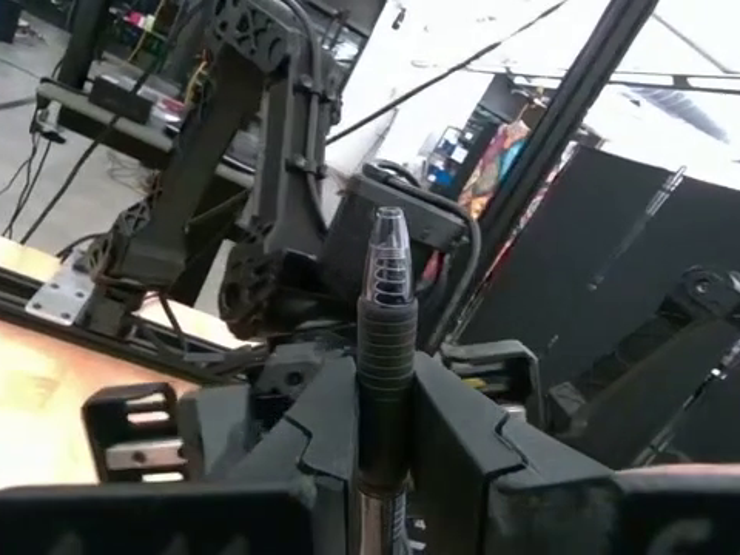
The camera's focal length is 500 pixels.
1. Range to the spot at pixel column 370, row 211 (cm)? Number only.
26.8
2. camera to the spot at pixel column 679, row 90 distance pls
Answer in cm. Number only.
412.3
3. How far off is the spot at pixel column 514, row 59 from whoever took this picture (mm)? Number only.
4681
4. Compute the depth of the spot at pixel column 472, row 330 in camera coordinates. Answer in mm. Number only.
3944
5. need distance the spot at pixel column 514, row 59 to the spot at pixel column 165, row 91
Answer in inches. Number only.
169.0
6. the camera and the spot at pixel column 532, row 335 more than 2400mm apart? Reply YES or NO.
YES.
